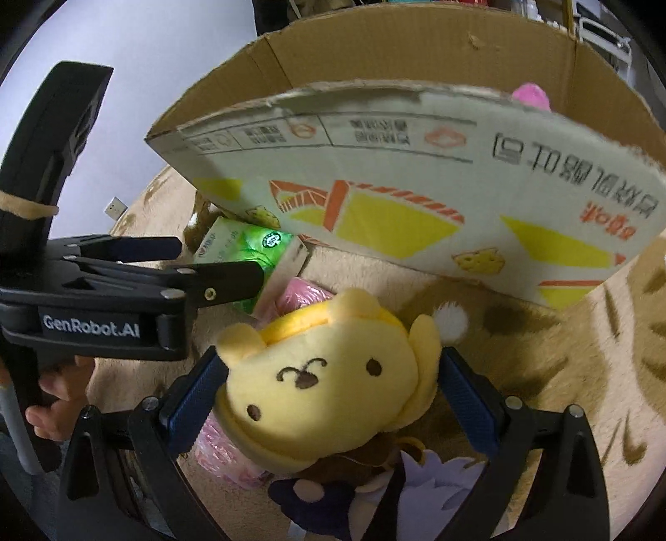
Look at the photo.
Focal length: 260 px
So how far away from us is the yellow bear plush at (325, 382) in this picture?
approximately 8.2 centimeters
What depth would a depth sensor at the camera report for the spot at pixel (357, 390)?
approximately 8.3 centimeters
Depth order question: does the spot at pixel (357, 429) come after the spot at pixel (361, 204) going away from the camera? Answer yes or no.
no
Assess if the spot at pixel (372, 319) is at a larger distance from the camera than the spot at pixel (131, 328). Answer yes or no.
yes
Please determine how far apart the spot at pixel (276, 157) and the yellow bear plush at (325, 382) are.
approximately 8.4 centimeters
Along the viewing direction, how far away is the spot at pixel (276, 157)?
approximately 8.9 centimeters
